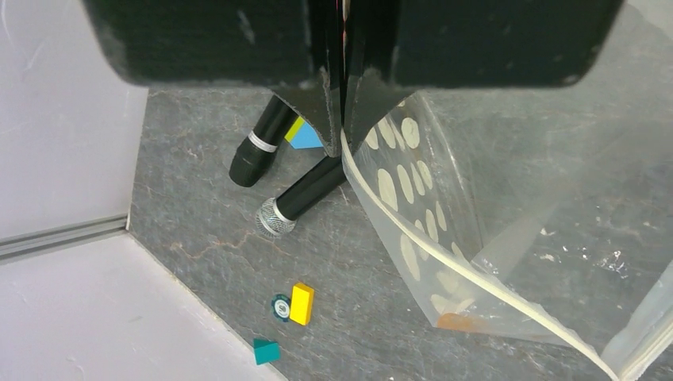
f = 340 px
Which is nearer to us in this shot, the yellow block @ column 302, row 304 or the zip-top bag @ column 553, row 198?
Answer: The zip-top bag.
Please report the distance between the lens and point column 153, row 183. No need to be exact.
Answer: 59 centimetres.
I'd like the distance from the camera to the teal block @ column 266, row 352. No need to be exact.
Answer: 49 centimetres.
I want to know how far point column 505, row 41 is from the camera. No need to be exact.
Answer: 3 centimetres.
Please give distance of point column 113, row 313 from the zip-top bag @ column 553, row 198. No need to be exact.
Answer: 61 centimetres.
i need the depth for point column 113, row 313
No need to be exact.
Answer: 52 centimetres.
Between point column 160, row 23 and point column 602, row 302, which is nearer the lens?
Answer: Point column 160, row 23.
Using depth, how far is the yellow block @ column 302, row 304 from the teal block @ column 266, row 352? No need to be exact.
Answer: 11 centimetres.
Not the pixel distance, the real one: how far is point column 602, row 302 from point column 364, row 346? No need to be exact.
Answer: 25 centimetres.
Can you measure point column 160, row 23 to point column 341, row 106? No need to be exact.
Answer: 7 centimetres.
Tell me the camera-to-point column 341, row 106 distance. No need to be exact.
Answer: 9 centimetres.
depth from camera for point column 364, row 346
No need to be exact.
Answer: 42 centimetres.
